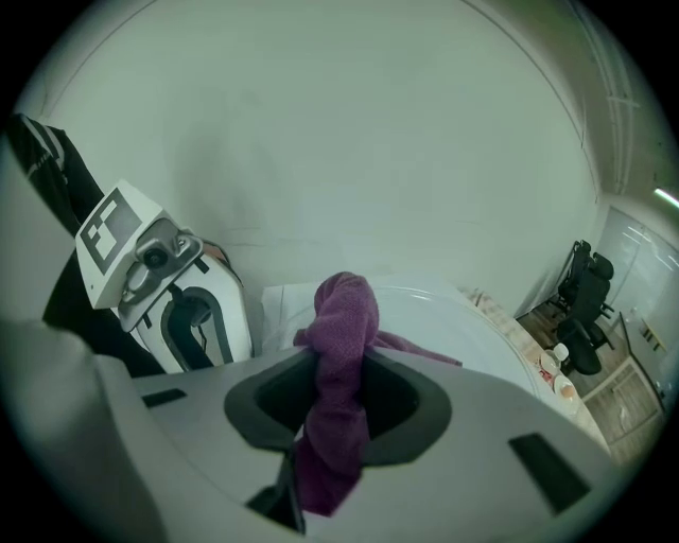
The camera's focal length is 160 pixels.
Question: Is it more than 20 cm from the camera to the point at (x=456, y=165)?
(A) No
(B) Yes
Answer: B

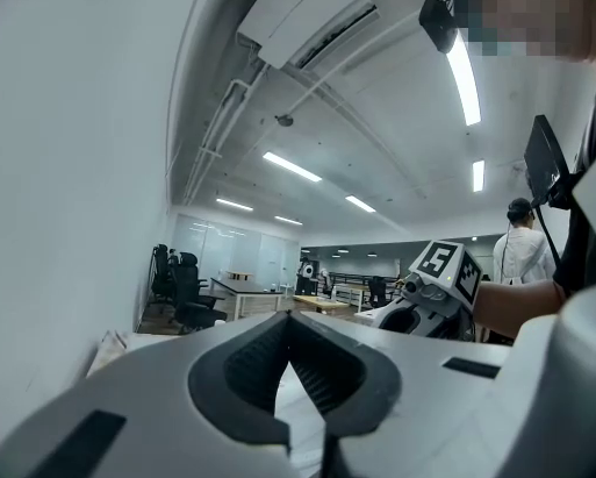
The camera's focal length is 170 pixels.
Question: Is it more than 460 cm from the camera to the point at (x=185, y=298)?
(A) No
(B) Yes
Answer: A

